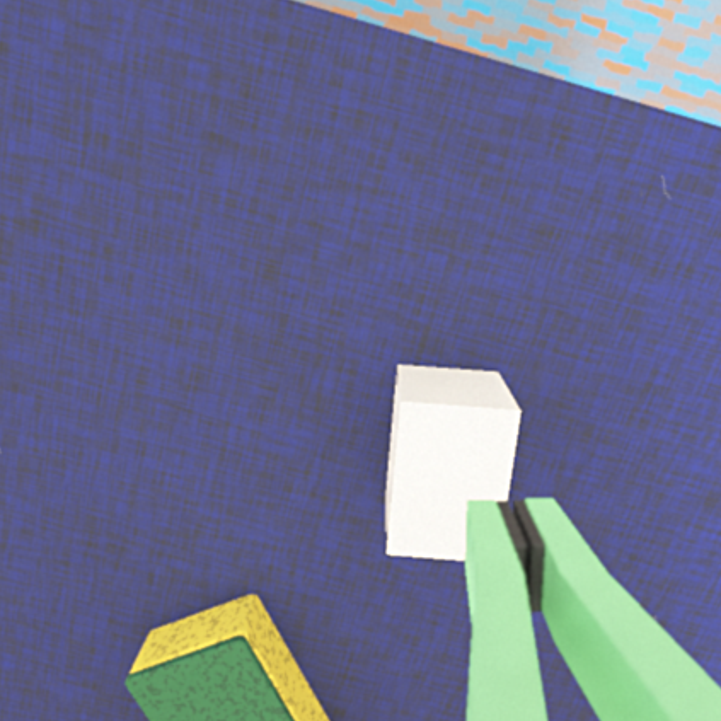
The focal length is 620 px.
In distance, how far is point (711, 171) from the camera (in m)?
0.268

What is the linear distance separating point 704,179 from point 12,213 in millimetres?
305

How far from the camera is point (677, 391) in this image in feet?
0.974

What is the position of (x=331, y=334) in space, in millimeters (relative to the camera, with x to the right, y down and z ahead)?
(-14, -12, 294)

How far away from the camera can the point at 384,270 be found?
0.285 metres

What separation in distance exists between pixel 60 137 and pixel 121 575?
8.78 inches

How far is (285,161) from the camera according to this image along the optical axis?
272 millimetres

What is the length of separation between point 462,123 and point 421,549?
0.183 m

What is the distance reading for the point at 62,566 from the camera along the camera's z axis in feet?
1.102

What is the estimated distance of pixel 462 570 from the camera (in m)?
0.329

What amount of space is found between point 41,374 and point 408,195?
0.196m

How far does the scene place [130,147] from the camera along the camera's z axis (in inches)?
10.72

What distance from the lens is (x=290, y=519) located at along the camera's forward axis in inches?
12.73

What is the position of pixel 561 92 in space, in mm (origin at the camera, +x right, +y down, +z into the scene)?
(83, -111, 261)
